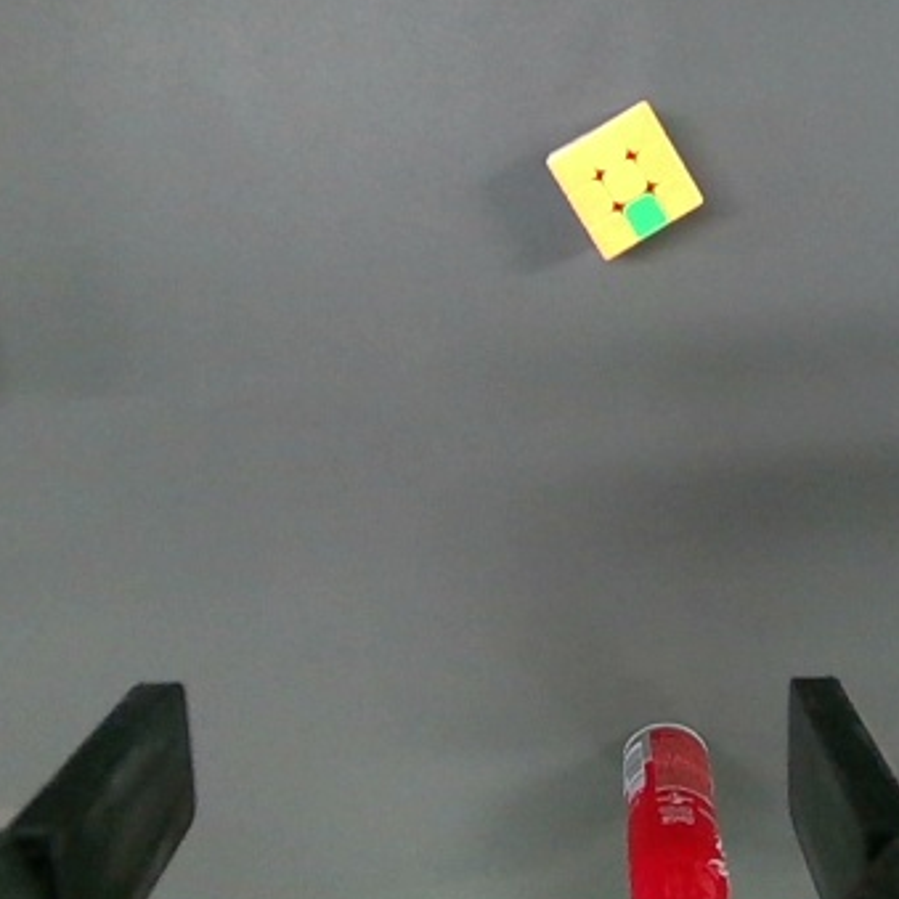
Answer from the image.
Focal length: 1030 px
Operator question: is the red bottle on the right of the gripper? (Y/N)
Y

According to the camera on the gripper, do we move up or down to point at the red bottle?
down

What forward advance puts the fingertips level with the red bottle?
0.285 m

